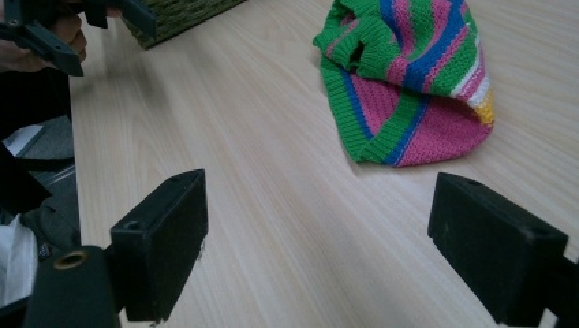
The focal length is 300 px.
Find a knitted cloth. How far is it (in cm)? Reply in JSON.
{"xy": [407, 81], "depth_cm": 20.4}
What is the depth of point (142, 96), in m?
0.33
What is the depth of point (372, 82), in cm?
24.5
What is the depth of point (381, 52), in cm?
21.3
